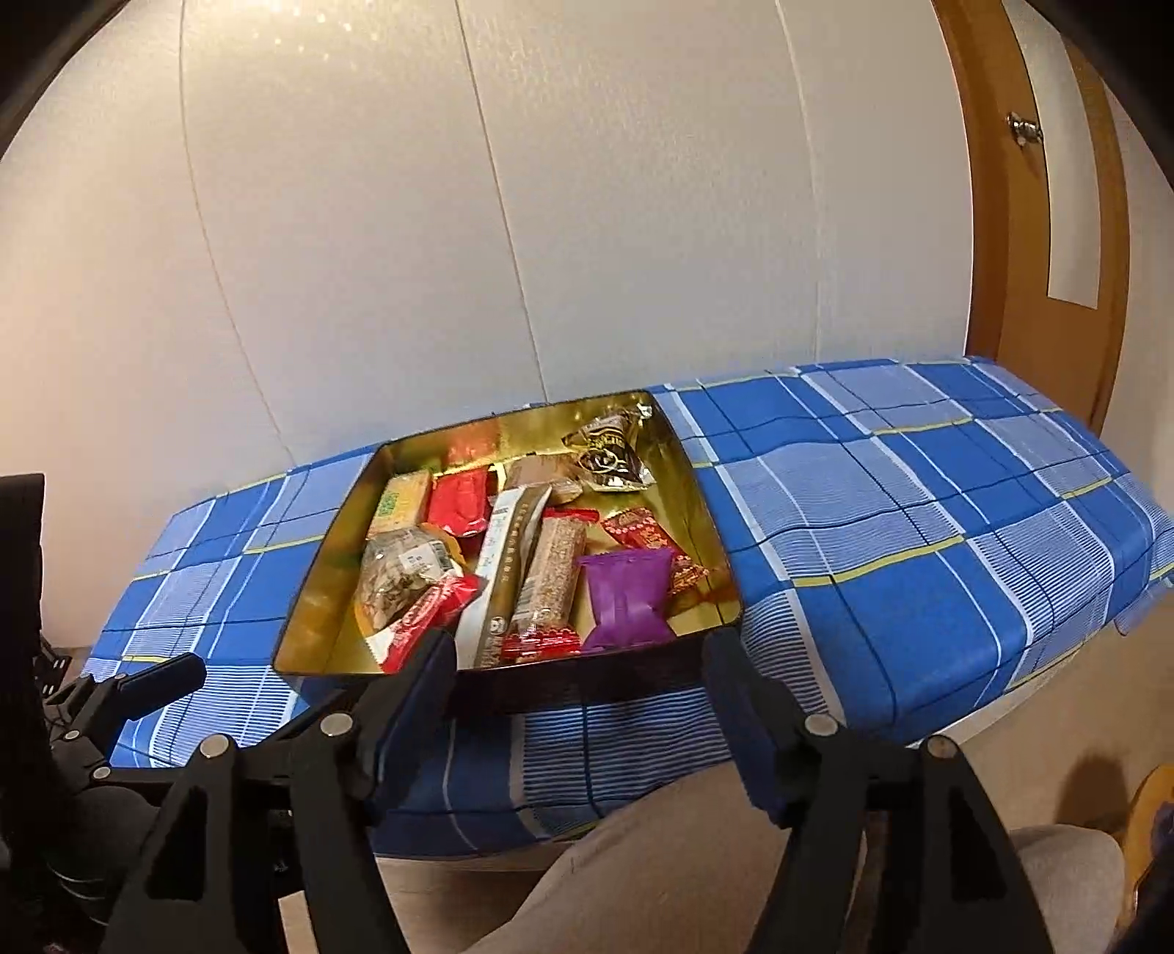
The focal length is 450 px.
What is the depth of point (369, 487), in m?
0.39
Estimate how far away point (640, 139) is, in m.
0.38
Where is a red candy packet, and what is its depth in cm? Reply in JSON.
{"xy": [446, 597], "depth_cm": 27.6}
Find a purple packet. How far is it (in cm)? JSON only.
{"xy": [625, 581], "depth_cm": 25.0}
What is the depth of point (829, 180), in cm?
40.2
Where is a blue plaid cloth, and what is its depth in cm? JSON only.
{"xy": [927, 534], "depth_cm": 27.1}
